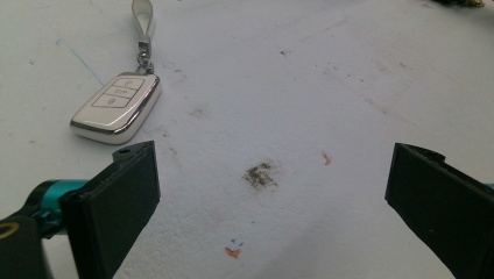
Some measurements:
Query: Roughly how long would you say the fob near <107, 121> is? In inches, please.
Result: about 2.7 in
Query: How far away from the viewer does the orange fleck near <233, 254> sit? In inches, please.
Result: about 5.7 in
